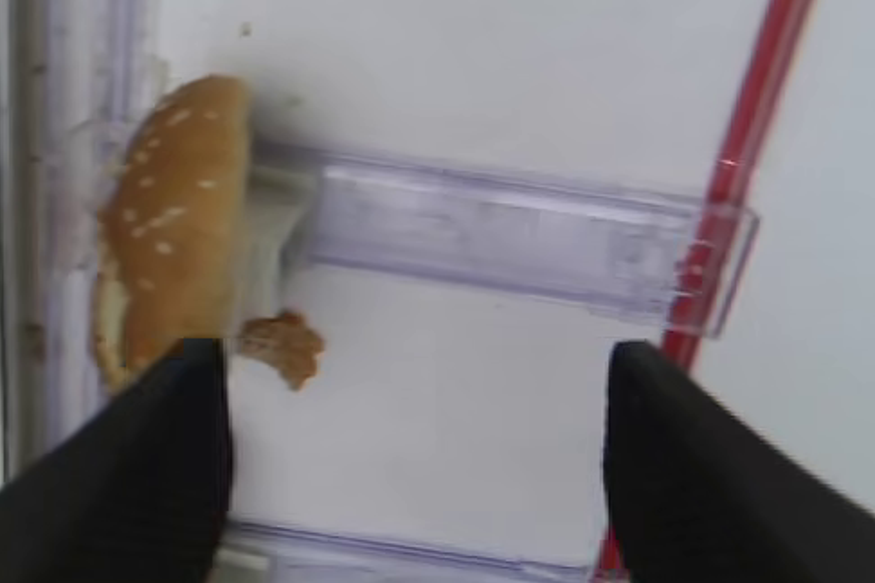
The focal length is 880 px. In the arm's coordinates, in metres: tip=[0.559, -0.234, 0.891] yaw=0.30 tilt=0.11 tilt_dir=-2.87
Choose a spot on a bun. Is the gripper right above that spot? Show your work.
Bun: pixel (171, 243)
Where the gripper would land: (463, 126)
Error right in the picture: about -0.050 m
Error up in the picture: about 0.001 m
Picture right, in the arm's axes = (cos(yaw), sin(yaw)) = (cos(0.30), sin(0.30)) = (0.955, 0.296)
Picture up, in the arm's axes = (-sin(yaw), cos(yaw)) = (-0.296, 0.955)
Move = error right * picture right + error up * picture up = -0.050 * (0.955, 0.296) + 0.001 * (-0.296, 0.955) = (-0.048, -0.014) m
New position = tip + move = (0.559, -0.234) + (-0.048, -0.014) = (0.511, -0.248) m
Length of the move = sqrt((-0.048)^2 + (-0.014)^2) = 0.050 m
Lined up (within 0.02 m)? 0.050 >= 0.02, so no
